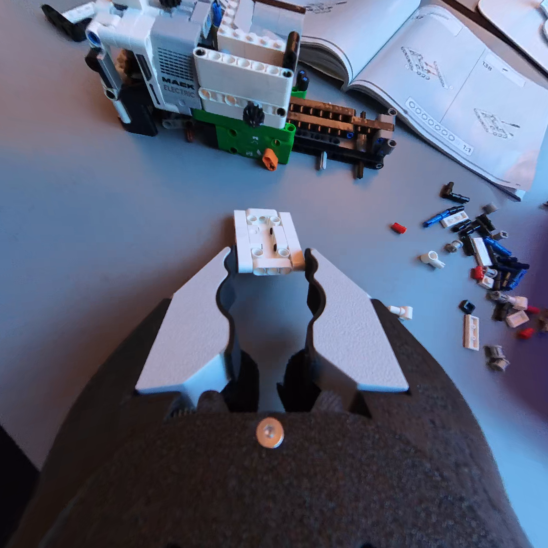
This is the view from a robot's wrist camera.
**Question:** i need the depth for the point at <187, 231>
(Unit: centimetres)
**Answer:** 16.1

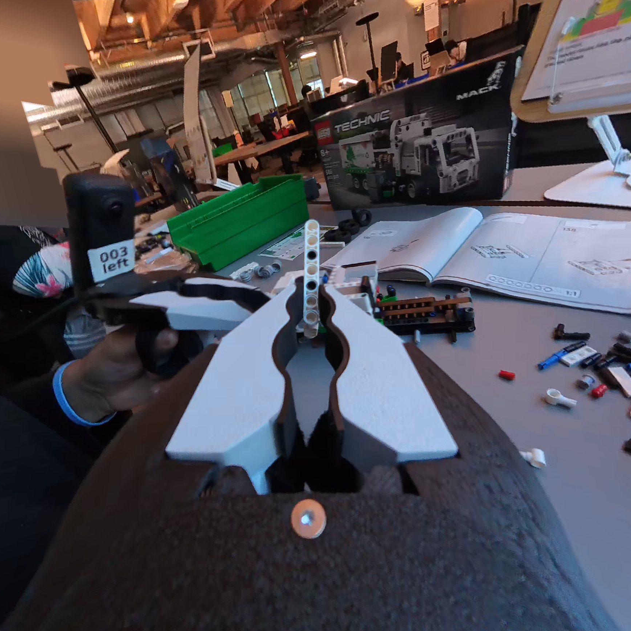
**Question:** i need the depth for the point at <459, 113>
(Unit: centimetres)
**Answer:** 45.1

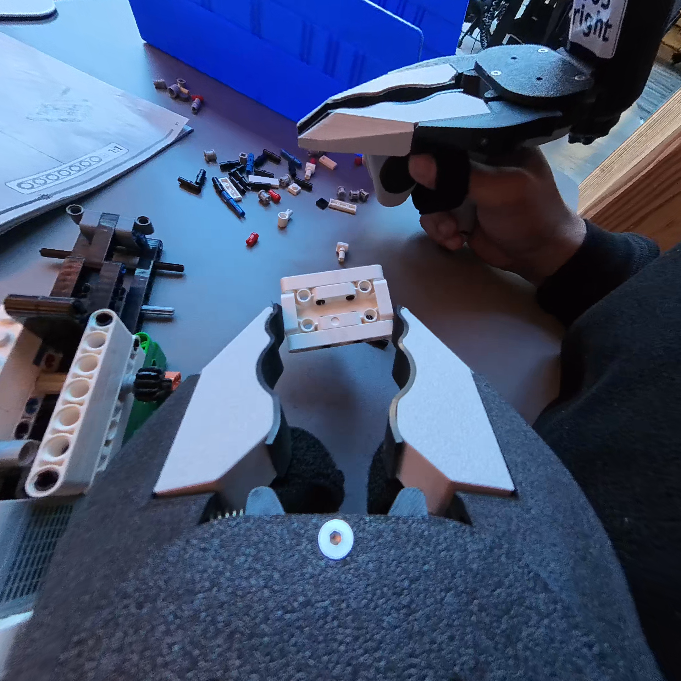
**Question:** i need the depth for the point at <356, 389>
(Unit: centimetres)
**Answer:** 17.6

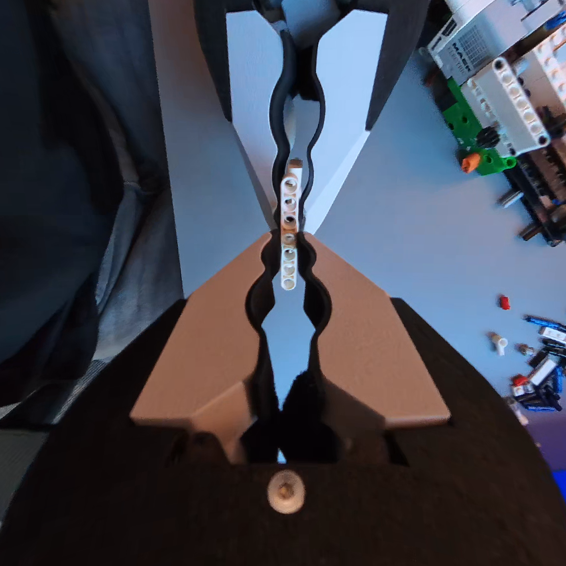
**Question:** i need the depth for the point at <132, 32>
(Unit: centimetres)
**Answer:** 33.4

